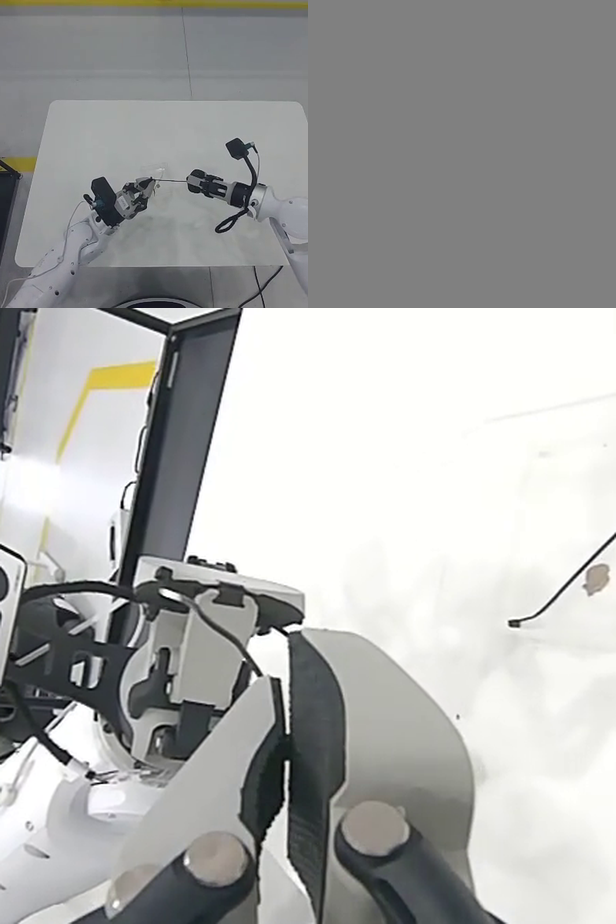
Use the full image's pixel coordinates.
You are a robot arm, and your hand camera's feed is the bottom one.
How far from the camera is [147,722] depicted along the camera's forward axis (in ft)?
0.848

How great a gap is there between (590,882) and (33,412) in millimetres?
3687

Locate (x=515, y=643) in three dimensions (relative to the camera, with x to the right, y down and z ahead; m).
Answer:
(0.099, 0.016, 0.318)

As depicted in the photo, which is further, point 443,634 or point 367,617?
point 367,617

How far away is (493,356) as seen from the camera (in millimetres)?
354

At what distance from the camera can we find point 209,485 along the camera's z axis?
1.944 ft

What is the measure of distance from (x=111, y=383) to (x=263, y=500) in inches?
90.85

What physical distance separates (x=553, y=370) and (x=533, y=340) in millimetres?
25

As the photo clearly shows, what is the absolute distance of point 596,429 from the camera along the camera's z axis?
29.7cm

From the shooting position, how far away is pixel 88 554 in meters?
2.472

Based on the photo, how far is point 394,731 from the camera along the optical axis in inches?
3.74

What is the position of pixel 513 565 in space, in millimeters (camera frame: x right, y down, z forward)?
(100, -22, 324)

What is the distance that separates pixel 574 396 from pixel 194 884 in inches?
11.89

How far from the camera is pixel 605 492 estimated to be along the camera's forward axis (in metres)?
0.289

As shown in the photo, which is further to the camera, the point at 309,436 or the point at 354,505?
the point at 309,436

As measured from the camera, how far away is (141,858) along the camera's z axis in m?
0.083

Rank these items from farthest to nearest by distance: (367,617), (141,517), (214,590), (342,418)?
(141,517)
(342,418)
(367,617)
(214,590)
